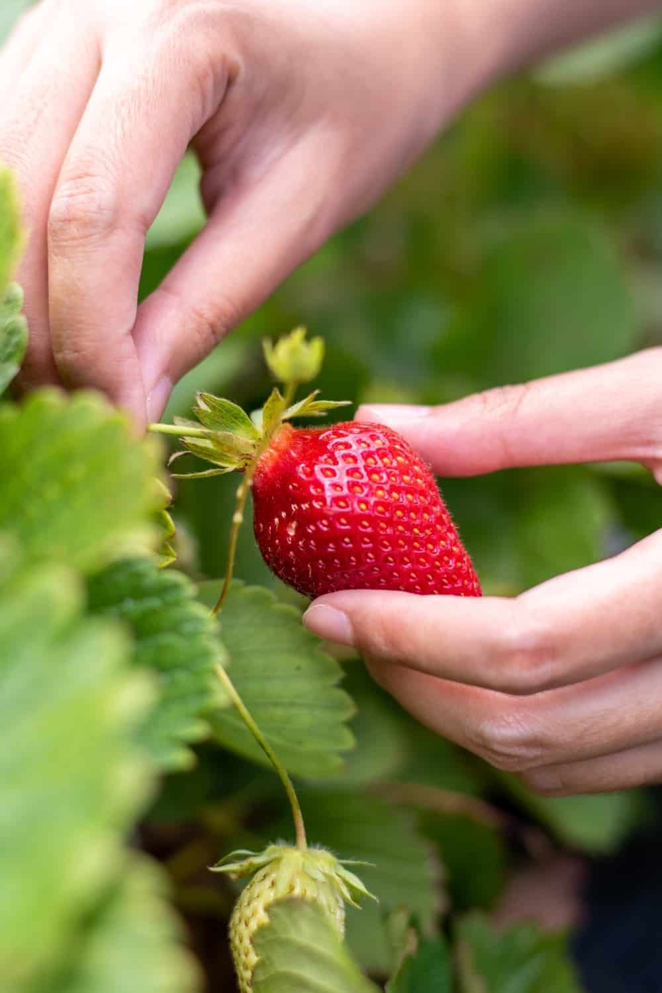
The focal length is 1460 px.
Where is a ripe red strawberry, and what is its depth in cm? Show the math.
Location: (354, 514)
Edge pixels: (257, 467), (477, 580)
Span in pixels = √((477 − 257)² + (580 − 467)²) = 247 px
True span ≈ 4.2 cm
Distance = focal length × true span ÷ span in pixels = 1460 × 4.2 ÷ 247 = 24.8 cm
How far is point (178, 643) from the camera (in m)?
0.18
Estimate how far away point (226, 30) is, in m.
0.27
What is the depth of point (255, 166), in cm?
29.7
